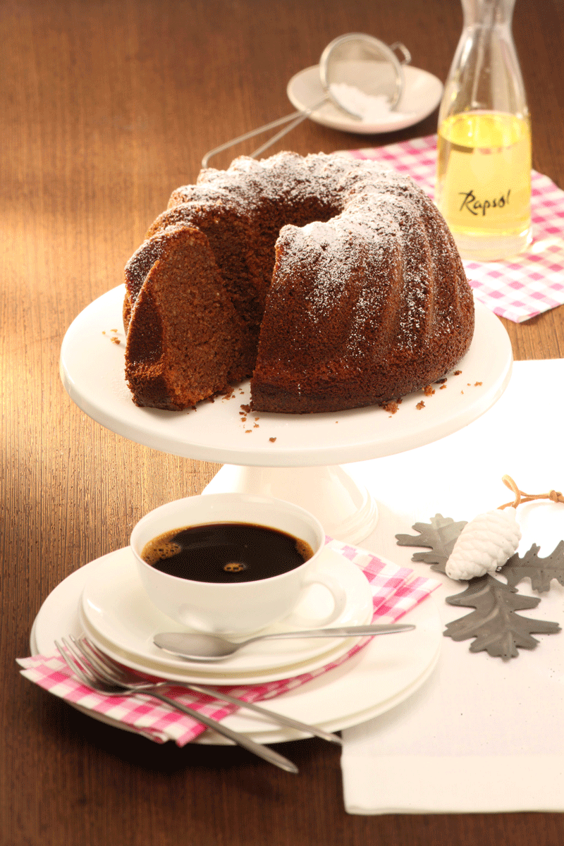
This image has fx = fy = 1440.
### Please tell me how long the silver spoon is. Tell me briefly.
Probably 13.6 centimetres.

### Please tell me how long the white dinner plate at x=304, y=701 is. Tell me briefly.
Probably 21.0 centimetres.

### Please tell me how long the white cake stand is. Tell me briefly.
Probably 26.7 centimetres.

### I'm wondering whether the bundt cake is less wide than 10 centimetres. Yes or no?
No

### the white cake stand vs the fork at x=144, y=685, which is further away
Tell me briefly.
The white cake stand lies farther out.

### Let me know the depth of the white dinner plate at x=304, y=701. Tell me briefly.
75.9 centimetres from the camera.

### Give me the direct distance from the bundt cake at x=296, y=289 to the white dinner plate at x=304, y=701. Tell me briefly.
approx 30.0 centimetres

